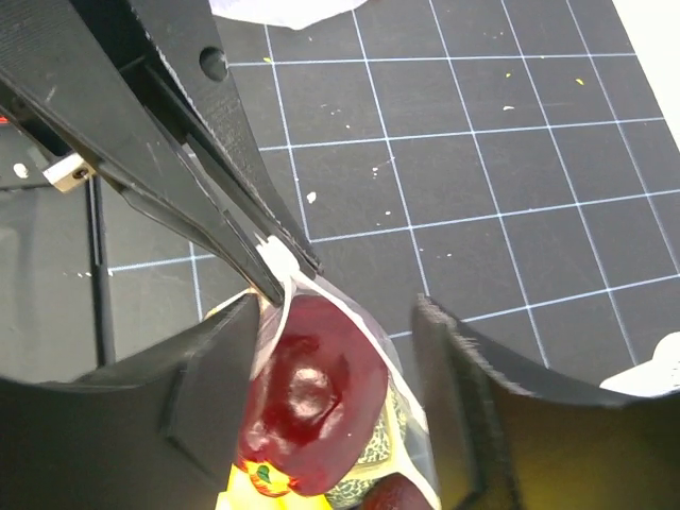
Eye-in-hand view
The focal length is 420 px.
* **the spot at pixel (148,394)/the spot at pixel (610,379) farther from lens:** spot at pixel (610,379)
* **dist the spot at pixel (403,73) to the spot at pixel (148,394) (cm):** 48.9
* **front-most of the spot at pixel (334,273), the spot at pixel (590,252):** spot at pixel (334,273)
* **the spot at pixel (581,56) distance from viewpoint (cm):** 55.5
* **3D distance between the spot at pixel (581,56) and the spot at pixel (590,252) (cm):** 28.1
